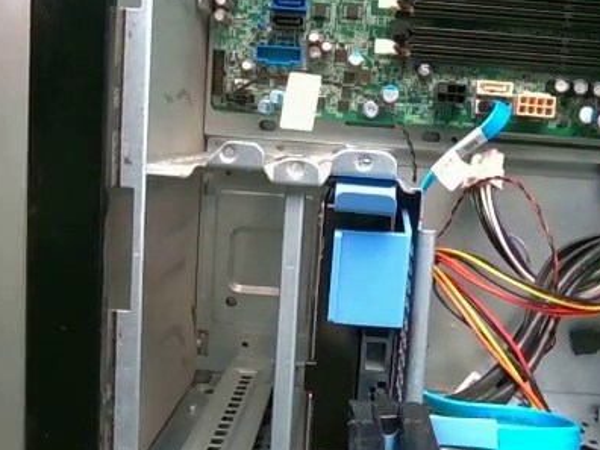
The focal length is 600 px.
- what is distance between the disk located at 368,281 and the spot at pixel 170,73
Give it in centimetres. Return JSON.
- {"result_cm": 13.7}
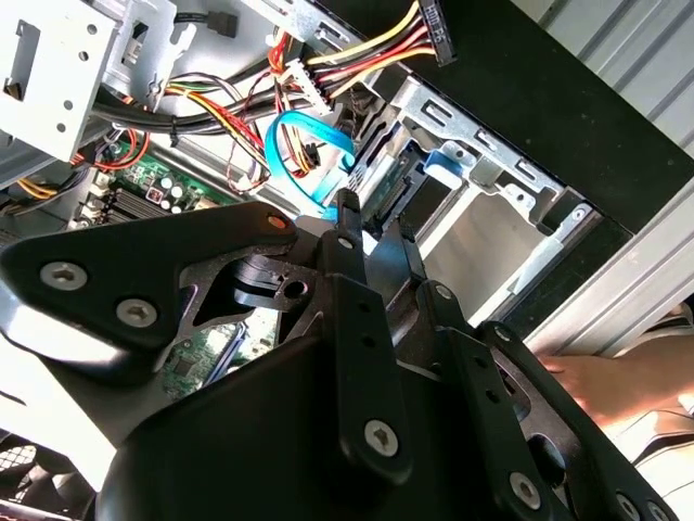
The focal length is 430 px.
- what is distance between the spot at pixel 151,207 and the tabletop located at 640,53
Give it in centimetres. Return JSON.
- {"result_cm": 38.6}
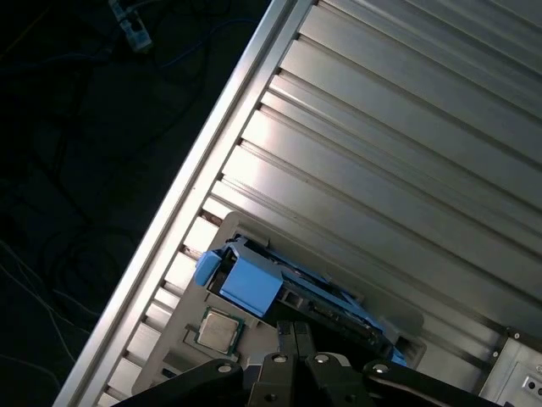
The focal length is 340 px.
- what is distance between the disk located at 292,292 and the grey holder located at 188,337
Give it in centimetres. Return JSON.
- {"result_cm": 18.1}
